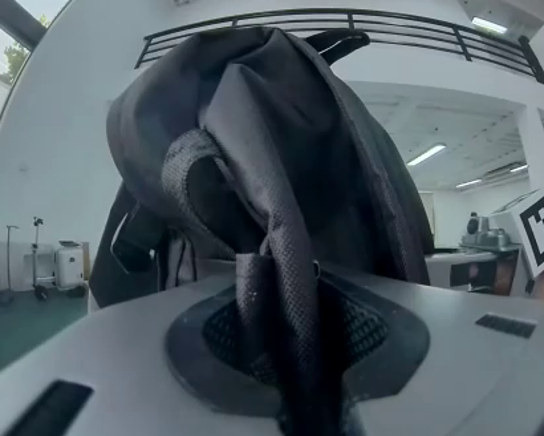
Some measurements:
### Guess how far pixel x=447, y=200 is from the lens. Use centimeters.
roughly 478.3 cm

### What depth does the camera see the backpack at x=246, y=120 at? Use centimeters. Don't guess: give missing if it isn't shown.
roughly 9.5 cm

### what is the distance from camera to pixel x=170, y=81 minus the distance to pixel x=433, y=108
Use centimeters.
roughly -175.8 cm

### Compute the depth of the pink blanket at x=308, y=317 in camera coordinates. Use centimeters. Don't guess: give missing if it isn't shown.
missing

